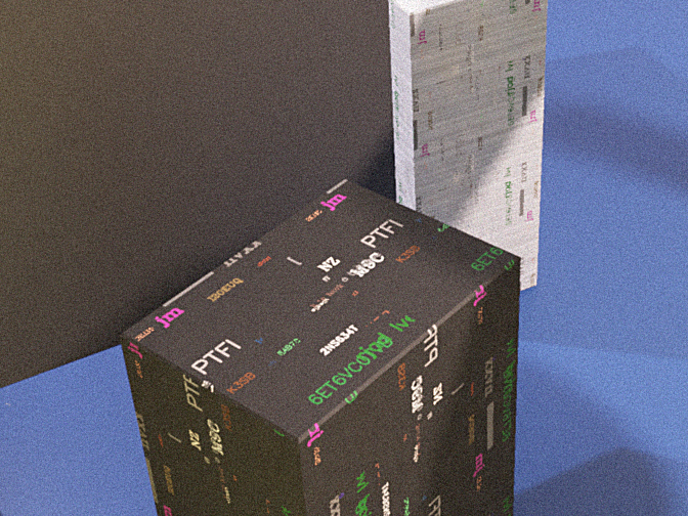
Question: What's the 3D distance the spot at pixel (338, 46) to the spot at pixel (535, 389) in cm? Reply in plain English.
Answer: Straight line: 19.7 centimeters.

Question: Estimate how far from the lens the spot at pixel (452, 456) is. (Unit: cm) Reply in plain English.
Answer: Around 38.4 centimeters.

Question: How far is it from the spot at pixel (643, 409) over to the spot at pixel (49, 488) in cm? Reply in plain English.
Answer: Looks like 24.9 centimeters.

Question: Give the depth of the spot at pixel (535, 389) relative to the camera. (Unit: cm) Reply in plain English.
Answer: Its depth is about 57.0 centimeters.

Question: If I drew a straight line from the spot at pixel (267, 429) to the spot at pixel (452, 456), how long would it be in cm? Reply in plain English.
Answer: It's about 7.9 centimeters.

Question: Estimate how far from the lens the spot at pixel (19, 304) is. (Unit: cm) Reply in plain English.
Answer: 44.2 centimeters, roughly.

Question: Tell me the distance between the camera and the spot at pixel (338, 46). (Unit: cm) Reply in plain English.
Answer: Looks like 44.8 centimeters.

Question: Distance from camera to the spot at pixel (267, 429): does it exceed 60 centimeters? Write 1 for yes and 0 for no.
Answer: 0

